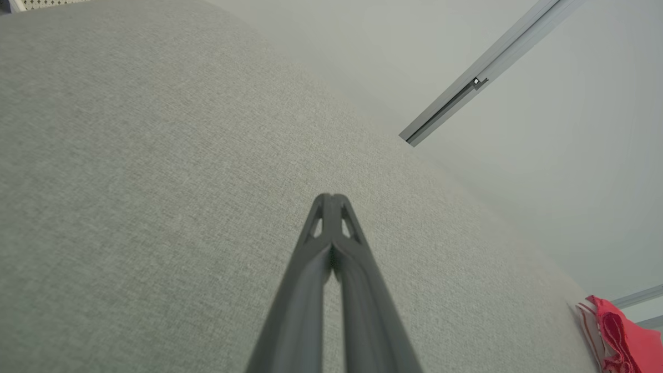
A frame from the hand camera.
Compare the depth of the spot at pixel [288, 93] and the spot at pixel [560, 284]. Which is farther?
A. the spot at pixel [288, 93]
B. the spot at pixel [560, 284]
B. the spot at pixel [560, 284]

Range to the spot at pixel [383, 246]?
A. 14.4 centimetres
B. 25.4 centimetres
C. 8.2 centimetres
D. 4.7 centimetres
B. 25.4 centimetres

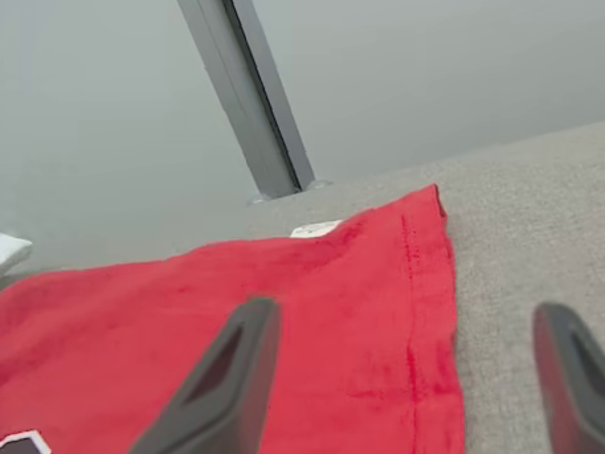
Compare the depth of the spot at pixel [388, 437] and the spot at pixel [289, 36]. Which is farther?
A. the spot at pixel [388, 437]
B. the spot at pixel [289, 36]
B. the spot at pixel [289, 36]

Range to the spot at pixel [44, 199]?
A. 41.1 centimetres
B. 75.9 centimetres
B. 75.9 centimetres

